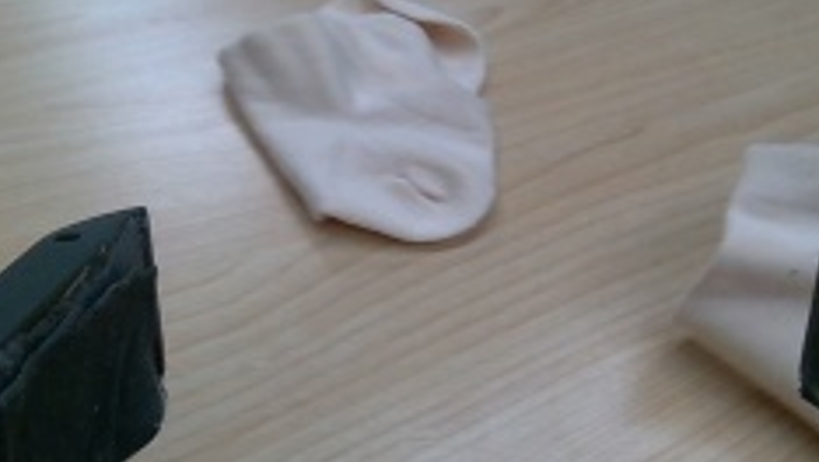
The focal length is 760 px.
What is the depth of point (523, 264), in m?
0.228
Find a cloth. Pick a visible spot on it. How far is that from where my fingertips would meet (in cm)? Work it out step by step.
Where the fingertips would meet: pixel (470, 288), depth ≈ 11.4 cm
Cloth: pixel (358, 78), depth ≈ 26.9 cm
Forward = object depth - fingertip depth = 26.9 - 11.4 = 15.5 cm
Right of the fingertips ≈ -2.6 cm
Down from the fingertips ≈ -6.4 cm
Total distance = √(forward² + right² + down²) = √(15.5² + (-2.6)² + (-6.4)²) = 17.0 cm
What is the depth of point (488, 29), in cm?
32.5
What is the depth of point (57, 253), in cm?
8.1
